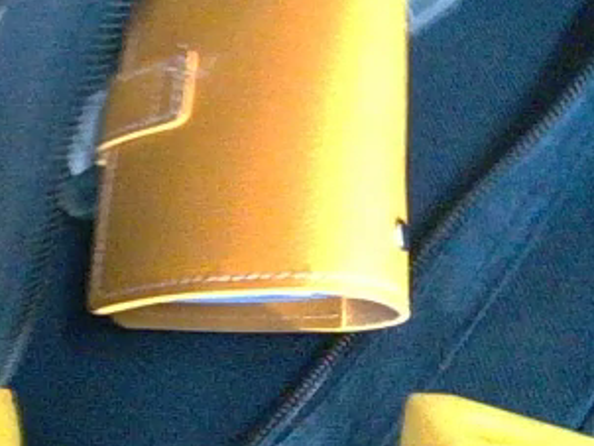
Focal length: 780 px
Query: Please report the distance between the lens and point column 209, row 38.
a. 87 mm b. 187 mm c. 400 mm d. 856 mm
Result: b
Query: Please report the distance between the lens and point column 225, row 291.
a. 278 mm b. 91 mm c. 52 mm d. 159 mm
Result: d
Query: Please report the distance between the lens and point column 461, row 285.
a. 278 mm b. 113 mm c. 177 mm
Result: c
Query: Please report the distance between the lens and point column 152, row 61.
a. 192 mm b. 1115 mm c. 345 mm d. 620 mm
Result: a
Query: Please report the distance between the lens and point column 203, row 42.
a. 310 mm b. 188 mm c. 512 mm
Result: b
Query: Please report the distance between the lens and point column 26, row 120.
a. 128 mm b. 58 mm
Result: a
